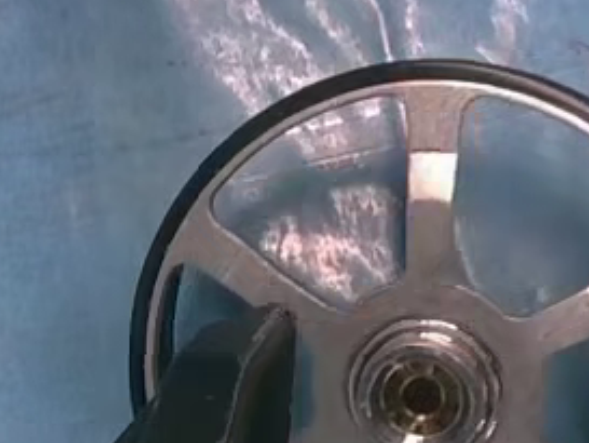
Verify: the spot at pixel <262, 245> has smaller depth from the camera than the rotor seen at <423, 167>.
No
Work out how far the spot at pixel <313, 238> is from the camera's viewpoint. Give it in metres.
0.13 metres, roughly.
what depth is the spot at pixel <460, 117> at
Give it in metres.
Around 0.11 metres.
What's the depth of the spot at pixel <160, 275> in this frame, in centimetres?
The camera is 12 centimetres from the spot at pixel <160, 275>.
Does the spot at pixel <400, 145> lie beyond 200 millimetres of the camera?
No
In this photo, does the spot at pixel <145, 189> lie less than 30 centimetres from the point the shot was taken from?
Yes
